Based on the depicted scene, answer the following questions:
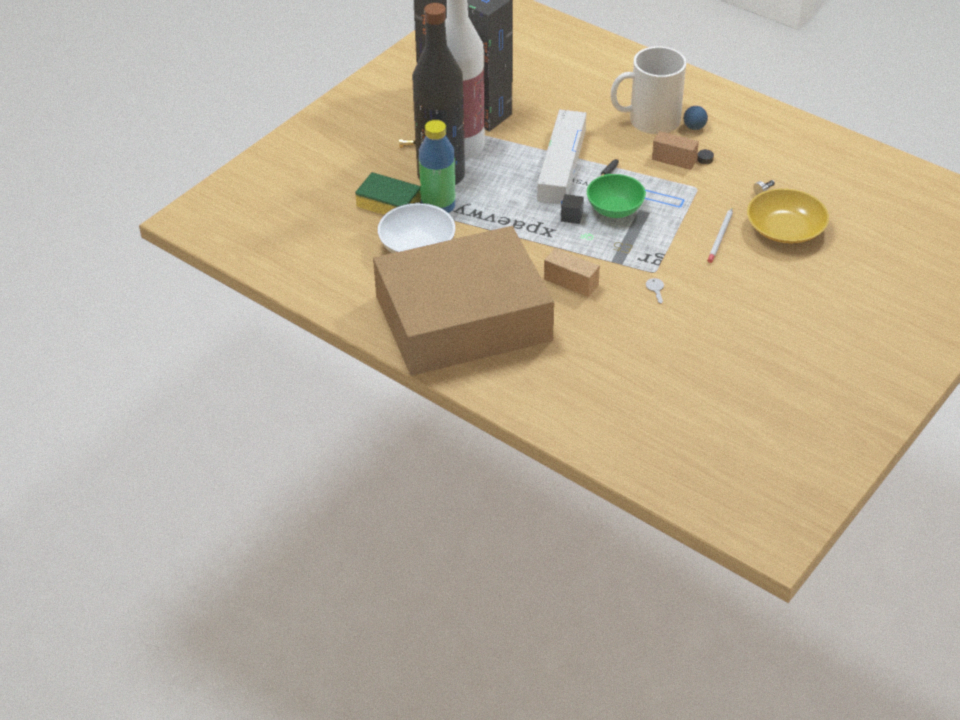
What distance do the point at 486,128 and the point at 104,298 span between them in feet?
4.606

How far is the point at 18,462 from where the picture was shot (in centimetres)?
330.2

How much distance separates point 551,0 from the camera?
451.0 cm

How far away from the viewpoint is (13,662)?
2.953 m

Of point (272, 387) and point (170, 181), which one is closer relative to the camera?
point (272, 387)

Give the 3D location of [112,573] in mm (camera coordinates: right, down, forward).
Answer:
(-716, 416, 3096)

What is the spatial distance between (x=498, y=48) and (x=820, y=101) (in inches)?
74.23

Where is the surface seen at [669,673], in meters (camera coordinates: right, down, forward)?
(0.348, 0.576, 2.919)

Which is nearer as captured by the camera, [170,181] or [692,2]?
[170,181]

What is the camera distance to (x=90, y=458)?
10.852ft

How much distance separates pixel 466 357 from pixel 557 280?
0.674 feet

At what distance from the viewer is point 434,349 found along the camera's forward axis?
2171mm

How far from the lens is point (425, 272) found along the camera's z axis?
7.315 ft

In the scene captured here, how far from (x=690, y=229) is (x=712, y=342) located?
24.4 centimetres

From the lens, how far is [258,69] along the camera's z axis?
4.288 metres

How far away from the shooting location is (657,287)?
2310 mm

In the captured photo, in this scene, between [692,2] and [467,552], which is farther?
[692,2]
